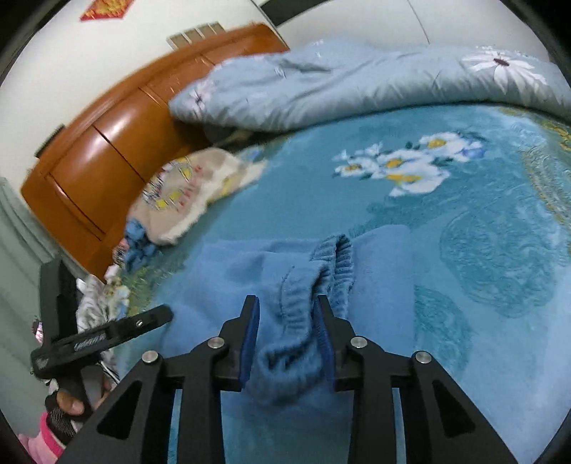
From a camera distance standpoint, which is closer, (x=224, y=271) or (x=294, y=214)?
(x=224, y=271)

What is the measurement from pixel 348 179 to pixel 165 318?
0.902ft

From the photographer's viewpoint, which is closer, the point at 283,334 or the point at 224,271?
the point at 283,334

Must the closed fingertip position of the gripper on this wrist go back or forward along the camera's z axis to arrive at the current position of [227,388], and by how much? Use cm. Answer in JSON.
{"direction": "back", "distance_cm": 6.5}

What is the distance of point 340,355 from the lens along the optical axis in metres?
0.073

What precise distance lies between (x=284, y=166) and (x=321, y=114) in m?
0.180

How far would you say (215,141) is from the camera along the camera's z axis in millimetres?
786

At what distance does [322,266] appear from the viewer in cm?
13.5

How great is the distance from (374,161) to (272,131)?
388mm

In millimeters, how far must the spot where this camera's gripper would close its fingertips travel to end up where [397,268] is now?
79

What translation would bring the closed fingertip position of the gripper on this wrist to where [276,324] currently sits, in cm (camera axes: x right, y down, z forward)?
(-0.6, 1.3, 0.4)

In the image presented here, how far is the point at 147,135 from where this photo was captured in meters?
0.676

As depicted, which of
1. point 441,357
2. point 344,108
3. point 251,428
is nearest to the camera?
point 441,357

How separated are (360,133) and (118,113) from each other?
91.2cm

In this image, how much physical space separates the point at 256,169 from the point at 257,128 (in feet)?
0.697

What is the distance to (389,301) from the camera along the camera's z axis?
0.400ft

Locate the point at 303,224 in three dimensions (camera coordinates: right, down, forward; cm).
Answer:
(2.4, -2.6, 26.9)

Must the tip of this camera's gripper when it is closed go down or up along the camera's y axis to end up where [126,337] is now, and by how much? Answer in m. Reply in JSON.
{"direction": "down", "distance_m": 0.037}

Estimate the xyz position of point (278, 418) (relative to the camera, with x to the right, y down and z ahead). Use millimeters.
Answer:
(-4, 123, 120)

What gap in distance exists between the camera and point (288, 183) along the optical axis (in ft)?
1.174

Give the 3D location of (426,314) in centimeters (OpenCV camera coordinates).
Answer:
(9.9, 4.8, 12.4)

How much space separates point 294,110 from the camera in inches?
19.01

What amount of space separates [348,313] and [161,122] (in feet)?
3.172

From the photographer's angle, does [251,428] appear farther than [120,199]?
No

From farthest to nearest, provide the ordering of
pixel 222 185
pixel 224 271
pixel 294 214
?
pixel 222 185
pixel 294 214
pixel 224 271

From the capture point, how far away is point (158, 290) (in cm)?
35.9

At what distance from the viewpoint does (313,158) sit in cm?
37.4
